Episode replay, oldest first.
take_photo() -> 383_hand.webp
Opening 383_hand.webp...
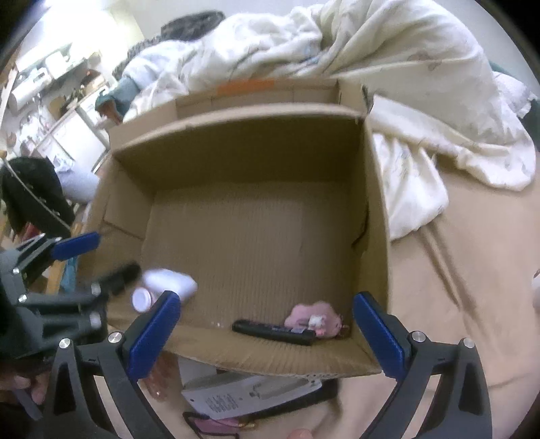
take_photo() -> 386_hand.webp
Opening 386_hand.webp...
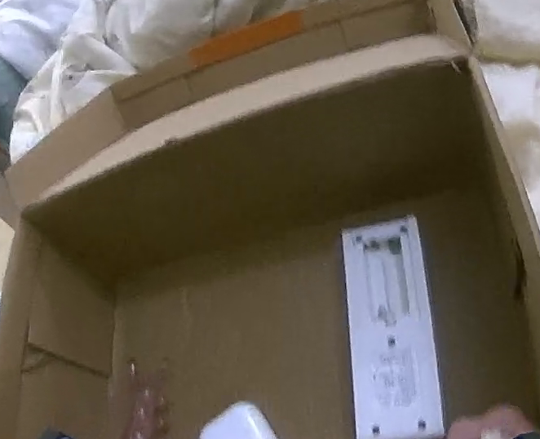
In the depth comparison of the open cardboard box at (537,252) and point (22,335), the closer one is the open cardboard box at (537,252).
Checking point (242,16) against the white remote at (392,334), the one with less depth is the white remote at (392,334).
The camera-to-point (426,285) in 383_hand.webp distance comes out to 17.0cm.
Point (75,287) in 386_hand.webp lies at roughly 32.6cm from the camera.
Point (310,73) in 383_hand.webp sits 28.8cm from the camera.
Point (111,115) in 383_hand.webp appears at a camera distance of 34.7cm.
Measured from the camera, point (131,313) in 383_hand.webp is 17.8cm away.
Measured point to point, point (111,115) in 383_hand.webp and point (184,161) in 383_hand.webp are 39.6cm apart.
